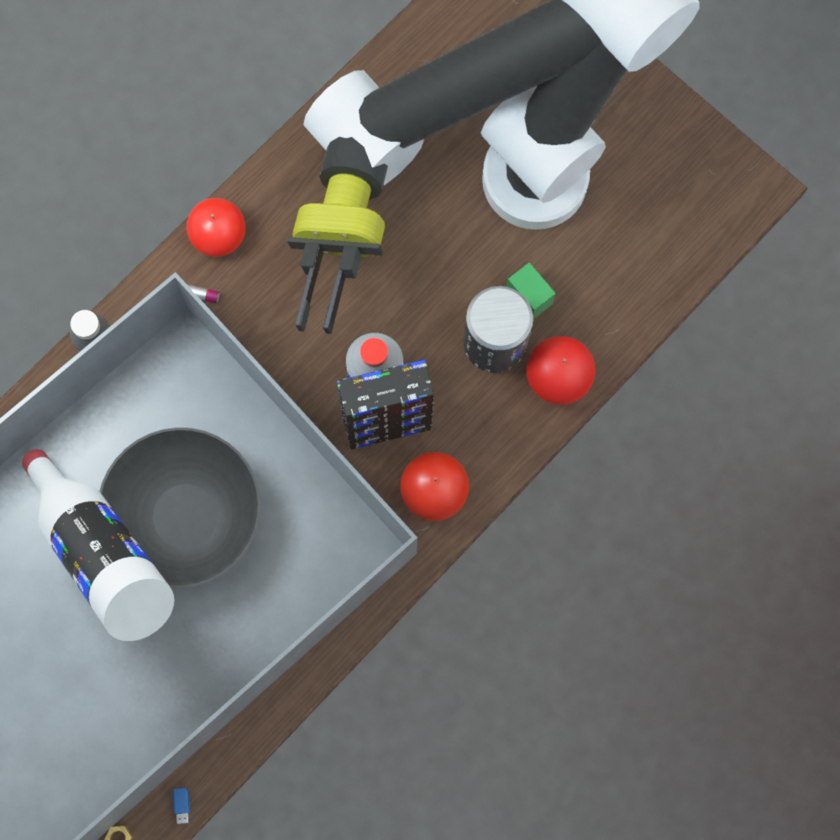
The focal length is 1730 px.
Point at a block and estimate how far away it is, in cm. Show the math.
Pixel: (532, 289)
Opposite edges: (517, 272), (546, 308)
Span in pixels = √((546 − 517)² + (308 − 272)²) = 46 px
Physical span ≈ 5.3 cm
Distance from the camera = focal length × physical span / span in pixels = 1730 × 5.3 / 46 = 199.3 cm
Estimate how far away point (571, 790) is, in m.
2.67
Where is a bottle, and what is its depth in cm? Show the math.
Pixel: (99, 553)
Opposite edges: (61, 562), (121, 522)
Span in pixels = √((121 − 61)² + (562 − 522)²) = 72 px
Physical span ≈ 7.4 cm
Distance from the camera = focal length × physical span / span in pixels = 1730 × 7.4 / 72 = 177.8 cm
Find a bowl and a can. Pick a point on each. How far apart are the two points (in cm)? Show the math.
Bowl: pixel (185, 502), depth ≈ 197.0 cm
Can: pixel (497, 329), depth ≈ 191.3 cm
Gap in the image plane ≈ 40.4 cm
Depth gap = 197.0 − 191.3 = 5.7 cm
Total distance = √(gap in the image plane² + depth gap²) = √(40.4² + 5.7²) = 40.8 cm
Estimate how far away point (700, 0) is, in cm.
296.8
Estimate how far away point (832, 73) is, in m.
2.94
